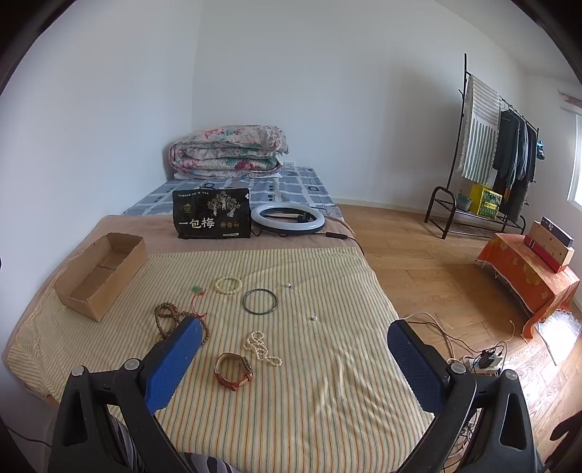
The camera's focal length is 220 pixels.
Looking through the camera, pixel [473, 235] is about 169.7 centimeters away.
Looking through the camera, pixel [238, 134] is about 115.3 centimeters away.
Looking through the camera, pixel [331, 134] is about 160.8 centimeters away.
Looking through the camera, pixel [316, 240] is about 67.7 centimeters away.
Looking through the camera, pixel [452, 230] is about 168.7 centimeters away.
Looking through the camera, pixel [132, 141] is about 79.6 centimeters away.
